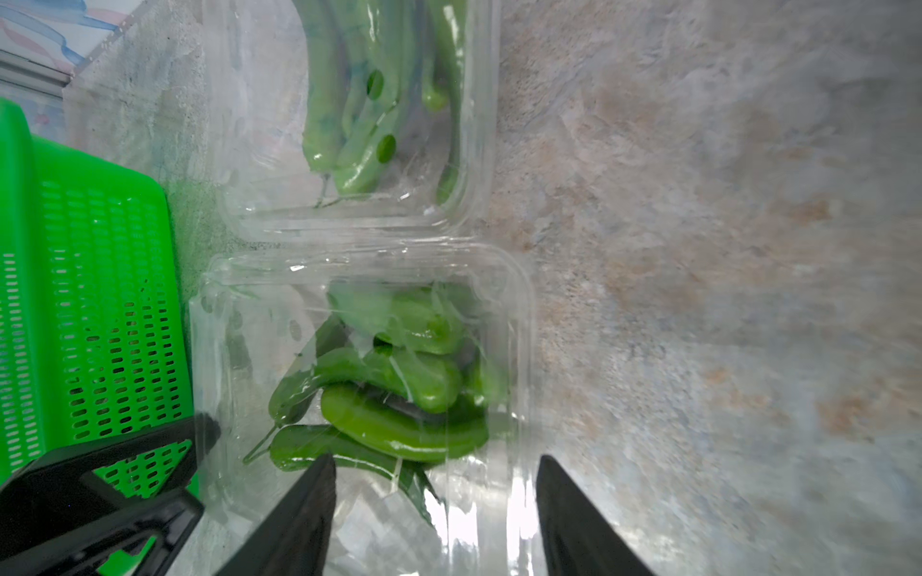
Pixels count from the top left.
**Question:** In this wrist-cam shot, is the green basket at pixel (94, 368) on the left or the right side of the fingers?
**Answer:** left

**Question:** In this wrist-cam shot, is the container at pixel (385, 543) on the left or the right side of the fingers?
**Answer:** left

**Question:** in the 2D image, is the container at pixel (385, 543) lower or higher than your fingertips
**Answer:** The container at pixel (385, 543) is lower in the 2D image.

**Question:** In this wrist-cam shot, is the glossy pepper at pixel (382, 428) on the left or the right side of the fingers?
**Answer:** left

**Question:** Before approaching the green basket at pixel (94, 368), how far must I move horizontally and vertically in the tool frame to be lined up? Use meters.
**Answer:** The in-plane displacement from the gripper axis to the green basket at pixel (94, 368) amounts to 0.26 m to the left and 0.07 m down.

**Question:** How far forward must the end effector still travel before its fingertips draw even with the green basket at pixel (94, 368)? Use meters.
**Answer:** 0.13 m from the fingertips.

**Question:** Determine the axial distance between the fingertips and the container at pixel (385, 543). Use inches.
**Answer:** 2 in more.

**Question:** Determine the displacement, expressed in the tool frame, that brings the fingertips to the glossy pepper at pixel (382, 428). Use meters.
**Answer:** Move 0.03 m to the left, 0.03 m down and 0.04 m forward.

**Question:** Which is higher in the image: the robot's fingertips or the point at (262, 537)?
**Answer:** In the image, the robot's fingertips appear higher than the point at (262, 537).

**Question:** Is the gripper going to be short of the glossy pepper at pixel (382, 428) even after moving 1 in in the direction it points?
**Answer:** Yep

